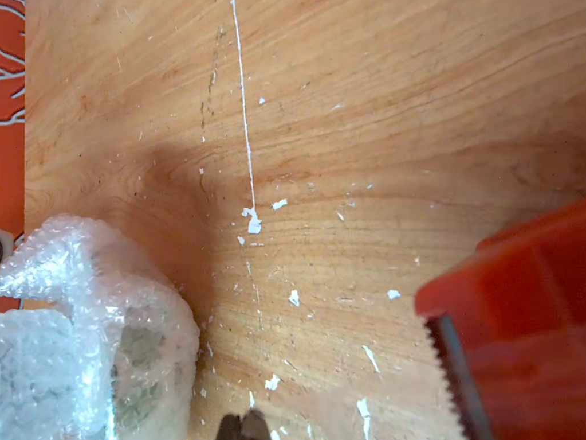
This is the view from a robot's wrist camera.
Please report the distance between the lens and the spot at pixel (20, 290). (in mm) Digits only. 210
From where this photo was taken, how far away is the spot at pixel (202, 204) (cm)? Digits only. 24.1
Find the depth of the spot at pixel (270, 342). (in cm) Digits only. 19.9
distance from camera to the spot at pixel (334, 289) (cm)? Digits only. 17.2
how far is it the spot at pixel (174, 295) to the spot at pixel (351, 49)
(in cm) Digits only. 14.5
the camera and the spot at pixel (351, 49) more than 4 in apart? yep
